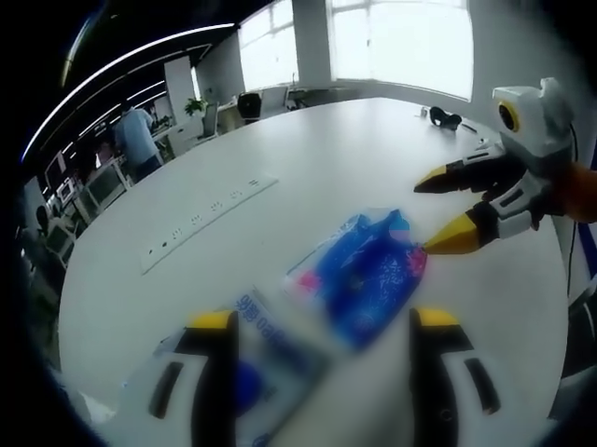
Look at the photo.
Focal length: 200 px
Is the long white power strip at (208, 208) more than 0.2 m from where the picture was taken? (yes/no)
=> Yes.
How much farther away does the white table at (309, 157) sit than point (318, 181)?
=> 0.077 m.
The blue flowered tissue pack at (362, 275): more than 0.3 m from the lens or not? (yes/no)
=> No.
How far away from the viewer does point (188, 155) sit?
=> 0.600 m.
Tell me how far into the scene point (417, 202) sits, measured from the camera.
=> 0.275 m.
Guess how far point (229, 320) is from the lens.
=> 0.092 m.
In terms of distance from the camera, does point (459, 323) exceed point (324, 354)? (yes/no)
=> Yes.
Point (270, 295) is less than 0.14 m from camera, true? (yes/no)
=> No.
